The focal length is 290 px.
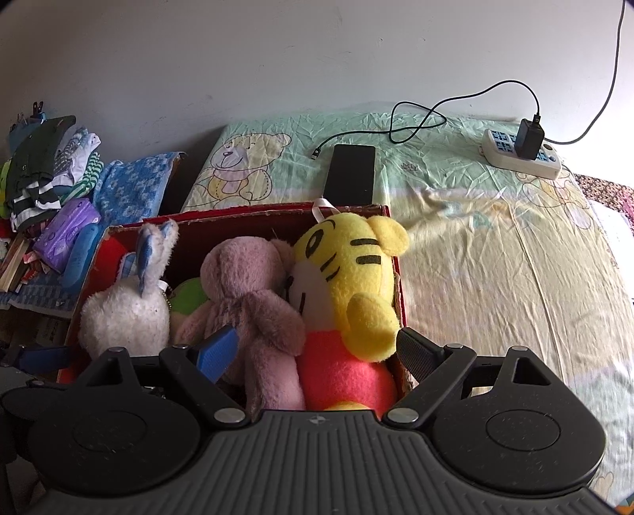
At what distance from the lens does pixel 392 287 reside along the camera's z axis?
0.619ft

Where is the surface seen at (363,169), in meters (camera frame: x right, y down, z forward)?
(0.068, -0.140, 0.450)

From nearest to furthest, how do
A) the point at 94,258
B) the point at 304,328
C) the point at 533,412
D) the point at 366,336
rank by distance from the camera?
the point at 533,412, the point at 366,336, the point at 304,328, the point at 94,258

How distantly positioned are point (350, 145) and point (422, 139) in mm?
144

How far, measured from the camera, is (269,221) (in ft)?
0.826

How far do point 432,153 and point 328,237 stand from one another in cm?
38.9

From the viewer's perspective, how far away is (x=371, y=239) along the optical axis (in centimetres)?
18.5

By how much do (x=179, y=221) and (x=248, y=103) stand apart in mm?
435

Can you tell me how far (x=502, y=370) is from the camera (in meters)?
0.069

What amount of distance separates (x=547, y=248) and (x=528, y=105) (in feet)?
1.308

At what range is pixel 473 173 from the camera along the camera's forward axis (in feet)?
1.457

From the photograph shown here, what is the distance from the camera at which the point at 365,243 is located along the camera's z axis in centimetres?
18.3

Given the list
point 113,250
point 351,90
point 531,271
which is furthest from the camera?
point 351,90

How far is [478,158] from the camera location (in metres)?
0.468

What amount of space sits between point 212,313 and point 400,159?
40.8cm

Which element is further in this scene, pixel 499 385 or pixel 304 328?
pixel 304 328

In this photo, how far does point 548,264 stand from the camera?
332 millimetres

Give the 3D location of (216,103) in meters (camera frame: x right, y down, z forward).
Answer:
(-0.229, -0.342, 0.562)

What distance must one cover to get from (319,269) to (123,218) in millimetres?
479

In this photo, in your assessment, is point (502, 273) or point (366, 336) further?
point (502, 273)

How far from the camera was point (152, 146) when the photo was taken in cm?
64.6

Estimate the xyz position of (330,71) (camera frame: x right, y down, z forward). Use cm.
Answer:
(2.0, -37.1, 50.4)

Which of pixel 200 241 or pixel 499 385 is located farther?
pixel 200 241
